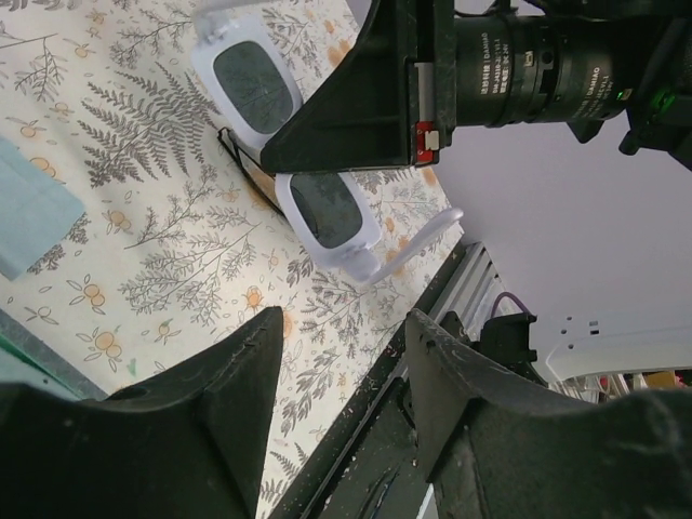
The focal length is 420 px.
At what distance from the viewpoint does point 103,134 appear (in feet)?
1.089

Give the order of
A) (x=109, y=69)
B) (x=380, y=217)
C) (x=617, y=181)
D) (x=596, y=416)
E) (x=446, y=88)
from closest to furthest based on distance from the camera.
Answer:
(x=596, y=416)
(x=446, y=88)
(x=109, y=69)
(x=380, y=217)
(x=617, y=181)

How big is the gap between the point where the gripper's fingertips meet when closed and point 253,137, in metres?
0.137

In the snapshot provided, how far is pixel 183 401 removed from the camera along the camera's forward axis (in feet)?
0.226

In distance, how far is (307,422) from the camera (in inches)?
15.96

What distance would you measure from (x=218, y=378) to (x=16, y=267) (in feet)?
0.862

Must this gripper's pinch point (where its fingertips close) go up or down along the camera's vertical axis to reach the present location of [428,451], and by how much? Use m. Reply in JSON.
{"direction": "down", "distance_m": 0.029}

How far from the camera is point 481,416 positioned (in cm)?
6.6

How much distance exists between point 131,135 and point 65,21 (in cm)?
9.9

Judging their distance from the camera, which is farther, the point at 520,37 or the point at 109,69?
the point at 109,69

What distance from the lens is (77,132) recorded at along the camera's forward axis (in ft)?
1.043

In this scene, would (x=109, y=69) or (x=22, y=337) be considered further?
(x=109, y=69)

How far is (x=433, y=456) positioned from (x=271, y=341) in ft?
0.186

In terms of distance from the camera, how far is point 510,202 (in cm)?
73.9

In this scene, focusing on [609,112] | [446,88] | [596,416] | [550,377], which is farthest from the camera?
[550,377]

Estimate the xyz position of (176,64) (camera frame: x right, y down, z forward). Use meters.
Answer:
(-0.164, -0.191, 0.400)

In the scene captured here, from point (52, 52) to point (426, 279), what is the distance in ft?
1.633

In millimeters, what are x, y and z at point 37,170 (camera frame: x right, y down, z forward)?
(-216, -65, 291)

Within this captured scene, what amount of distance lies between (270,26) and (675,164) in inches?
23.18

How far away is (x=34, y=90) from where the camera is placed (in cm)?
30.3

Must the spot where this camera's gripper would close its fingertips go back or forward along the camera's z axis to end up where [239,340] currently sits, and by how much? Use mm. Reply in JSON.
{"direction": "back", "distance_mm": 39}

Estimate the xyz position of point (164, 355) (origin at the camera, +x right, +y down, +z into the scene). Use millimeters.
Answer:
(-141, 71, 323)

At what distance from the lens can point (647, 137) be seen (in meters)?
0.222

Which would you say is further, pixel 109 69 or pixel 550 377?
pixel 550 377

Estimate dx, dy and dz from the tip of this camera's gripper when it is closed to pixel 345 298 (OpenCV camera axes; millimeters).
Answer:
(0, 22, 340)

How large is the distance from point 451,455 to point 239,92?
21.7cm

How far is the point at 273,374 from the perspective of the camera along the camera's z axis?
0.435 ft
